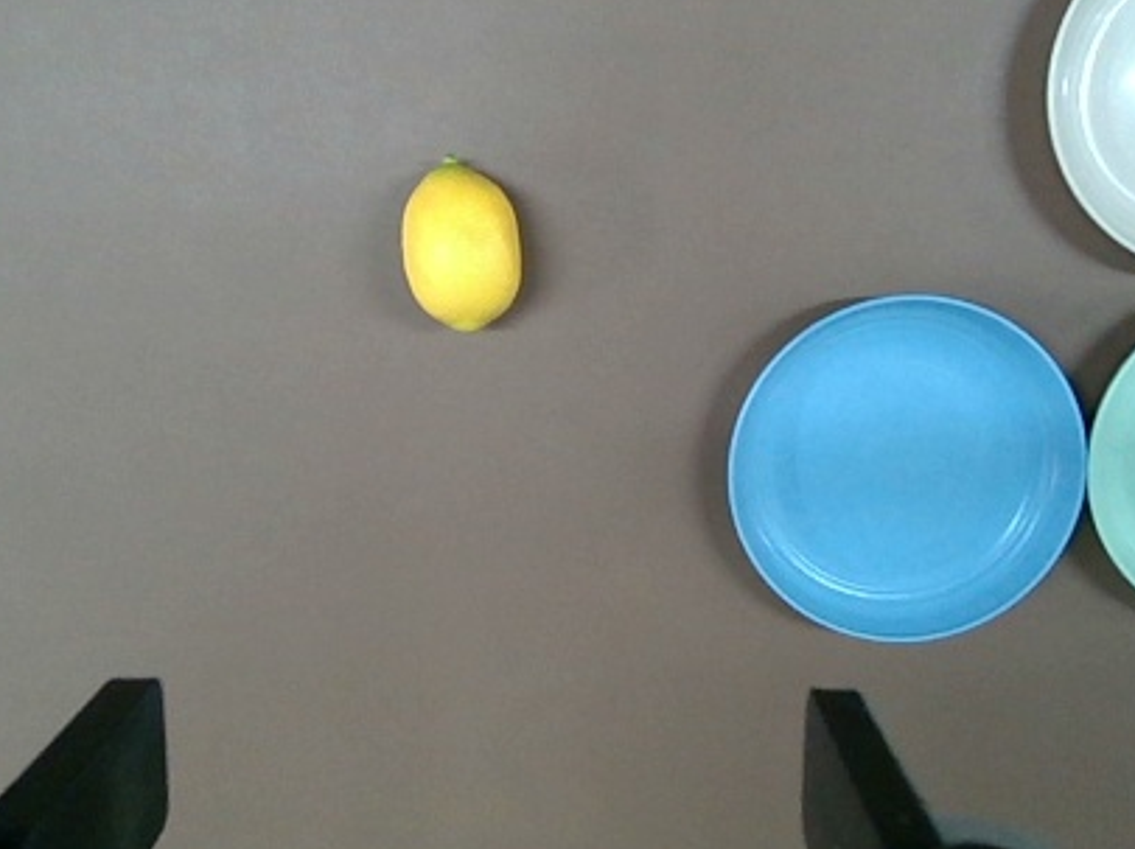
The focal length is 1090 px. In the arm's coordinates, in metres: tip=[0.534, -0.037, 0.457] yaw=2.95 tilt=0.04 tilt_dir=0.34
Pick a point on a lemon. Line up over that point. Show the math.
Lemon: at (463, 236)
Spot straight below the gripper: (569, 350)
Gap right in the image ≈ -0.051 m
Gap up in the image ≈ 0.068 m
Image right, in the arm's axes = (cos(yaw), sin(yaw)) = (cos(2.95), sin(2.95)) = (-0.982, 0.190)
Image up, in the arm's axes = (-sin(yaw), cos(yaw)) = (-0.190, -0.982)
Move = gap right · image right + gap up · image up = -0.051 · (-0.982, 0.190) + 0.068 · (-0.190, -0.982) = (0.037, -0.076) m
Target = tip + move = (0.534, -0.037) + (0.037, -0.076) = (0.571, -0.113) m
Distance to move = √(0.037² + (-0.076)²) = 0.085 m
Lined up before the move (within 0.02 m)? 0.085 ≥ 0.02, so no
